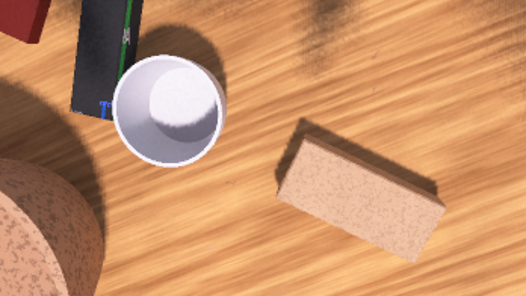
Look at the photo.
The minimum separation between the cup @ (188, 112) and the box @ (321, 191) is 3.6 centimetres.
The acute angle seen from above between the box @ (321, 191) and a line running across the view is 25 degrees.
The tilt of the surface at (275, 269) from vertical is 90 degrees.
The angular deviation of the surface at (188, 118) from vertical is 90 degrees.
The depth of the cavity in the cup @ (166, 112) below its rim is 3.3 centimetres.
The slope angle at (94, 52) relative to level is 0 degrees.
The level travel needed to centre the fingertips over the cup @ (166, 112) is 5.5 centimetres.
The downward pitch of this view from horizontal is 78 degrees.
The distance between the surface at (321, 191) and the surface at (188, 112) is 7.8 centimetres.
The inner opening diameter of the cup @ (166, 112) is 4.6 centimetres.
